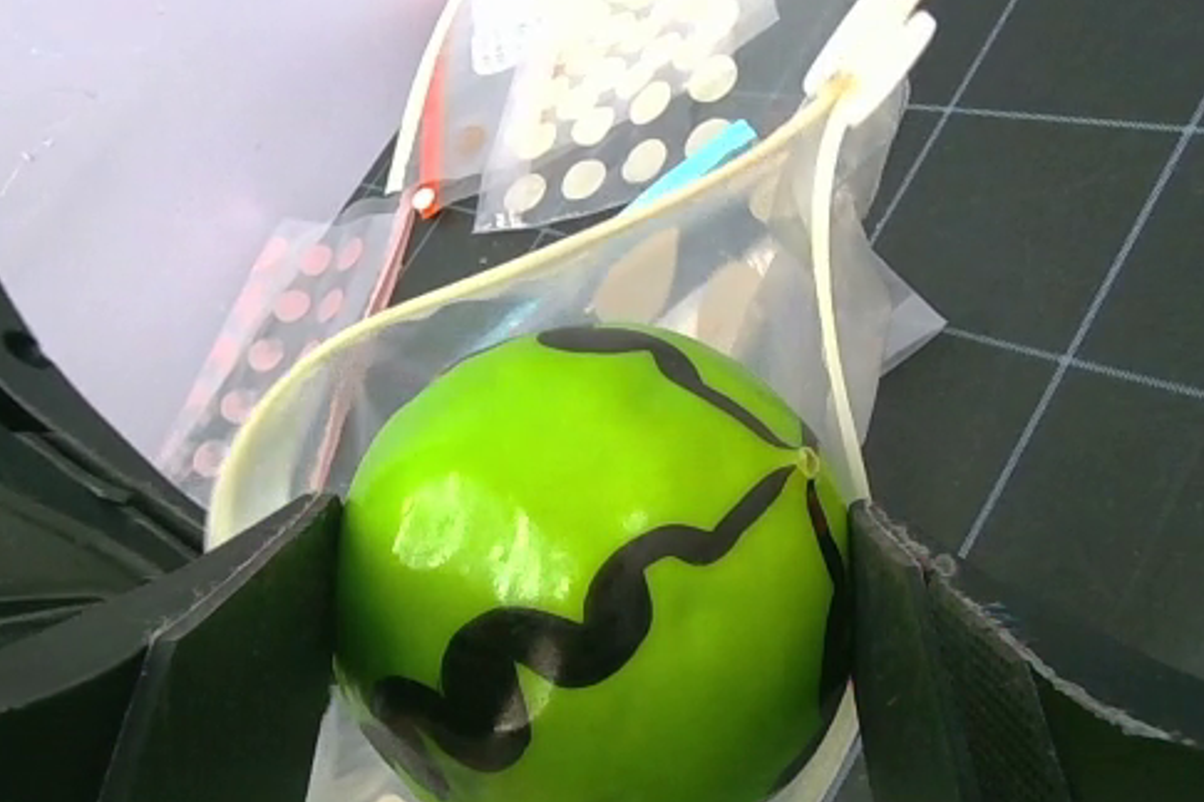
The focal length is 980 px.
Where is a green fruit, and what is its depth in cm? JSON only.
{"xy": [594, 626], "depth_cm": 11.6}
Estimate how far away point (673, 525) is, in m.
0.119
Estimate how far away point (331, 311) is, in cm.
64.7
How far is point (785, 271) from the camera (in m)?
0.167
